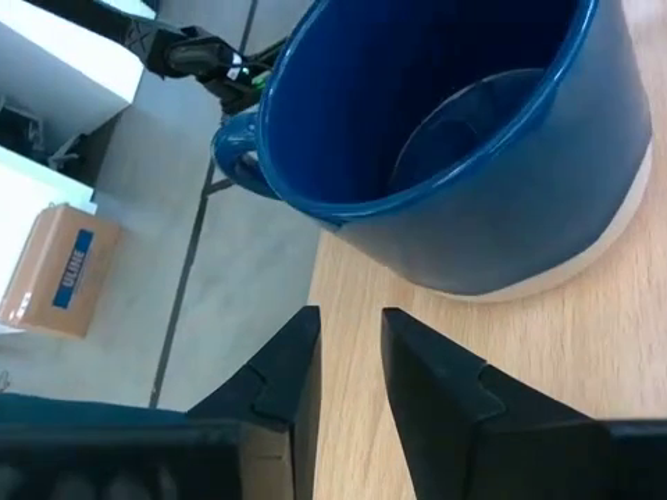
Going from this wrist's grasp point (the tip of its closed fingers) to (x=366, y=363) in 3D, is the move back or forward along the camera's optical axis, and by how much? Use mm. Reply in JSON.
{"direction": "forward", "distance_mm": 87}

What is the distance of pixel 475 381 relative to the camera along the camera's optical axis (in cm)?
7.1

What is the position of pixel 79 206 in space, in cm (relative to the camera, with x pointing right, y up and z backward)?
(-186.9, 32.2, -325.0)

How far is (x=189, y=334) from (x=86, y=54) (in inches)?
98.68

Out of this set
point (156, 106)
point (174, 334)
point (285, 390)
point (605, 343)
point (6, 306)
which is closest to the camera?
point (285, 390)

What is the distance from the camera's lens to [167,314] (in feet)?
6.95

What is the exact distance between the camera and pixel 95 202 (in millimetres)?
3268

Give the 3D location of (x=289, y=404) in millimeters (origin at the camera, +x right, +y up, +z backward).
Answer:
(-6, -21, -62)

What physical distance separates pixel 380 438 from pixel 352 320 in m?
0.05

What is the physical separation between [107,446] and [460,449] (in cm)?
5.1

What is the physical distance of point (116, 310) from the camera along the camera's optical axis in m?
2.49

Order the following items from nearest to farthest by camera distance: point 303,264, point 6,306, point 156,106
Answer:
point 303,264 → point 6,306 → point 156,106

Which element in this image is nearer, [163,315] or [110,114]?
[163,315]

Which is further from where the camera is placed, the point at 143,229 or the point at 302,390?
the point at 143,229

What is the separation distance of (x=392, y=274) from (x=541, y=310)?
2.59 inches

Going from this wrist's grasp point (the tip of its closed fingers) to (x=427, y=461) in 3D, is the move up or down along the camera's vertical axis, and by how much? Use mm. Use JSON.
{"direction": "down", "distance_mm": 19}

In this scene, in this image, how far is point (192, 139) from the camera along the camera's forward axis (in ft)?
8.37

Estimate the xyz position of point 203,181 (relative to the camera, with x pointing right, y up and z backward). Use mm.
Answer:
(-670, 354, -2304)

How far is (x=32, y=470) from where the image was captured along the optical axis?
0.114 ft

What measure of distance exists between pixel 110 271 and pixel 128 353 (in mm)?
712

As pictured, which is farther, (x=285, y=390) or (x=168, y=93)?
(x=168, y=93)

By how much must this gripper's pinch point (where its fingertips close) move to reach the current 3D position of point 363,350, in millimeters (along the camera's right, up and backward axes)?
(6, -26, -90)

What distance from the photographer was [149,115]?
10.234 feet

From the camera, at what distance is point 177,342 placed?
1990 millimetres

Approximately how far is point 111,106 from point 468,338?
155.90 inches

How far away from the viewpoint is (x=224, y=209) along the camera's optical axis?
82.02 inches

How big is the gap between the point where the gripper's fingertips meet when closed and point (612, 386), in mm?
85
